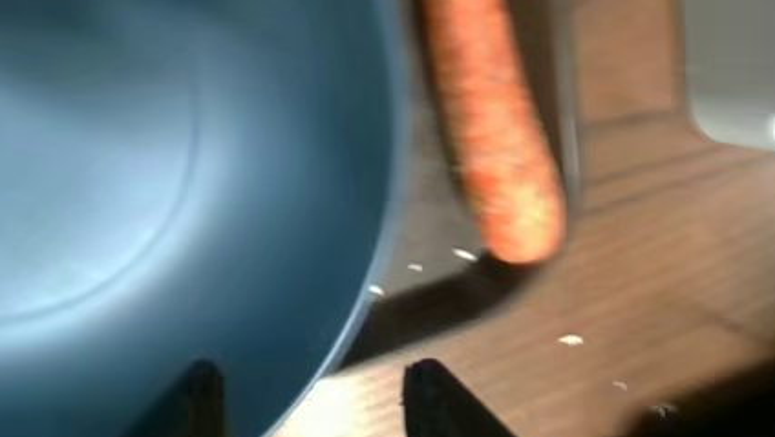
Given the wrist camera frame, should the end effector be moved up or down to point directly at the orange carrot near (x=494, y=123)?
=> up
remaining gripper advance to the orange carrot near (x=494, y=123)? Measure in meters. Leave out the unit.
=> 0.085
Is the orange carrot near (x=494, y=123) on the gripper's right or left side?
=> right
